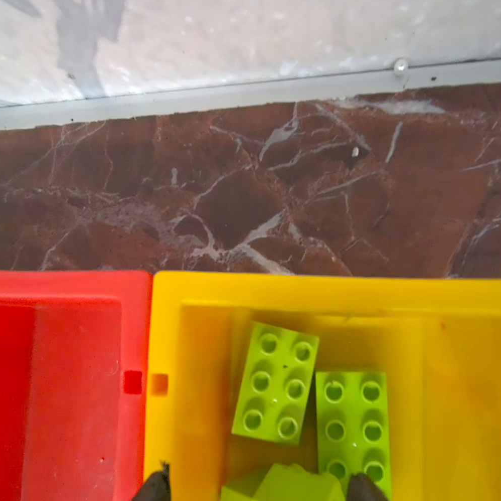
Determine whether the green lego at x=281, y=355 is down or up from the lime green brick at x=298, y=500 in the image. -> up
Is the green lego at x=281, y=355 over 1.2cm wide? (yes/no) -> Yes
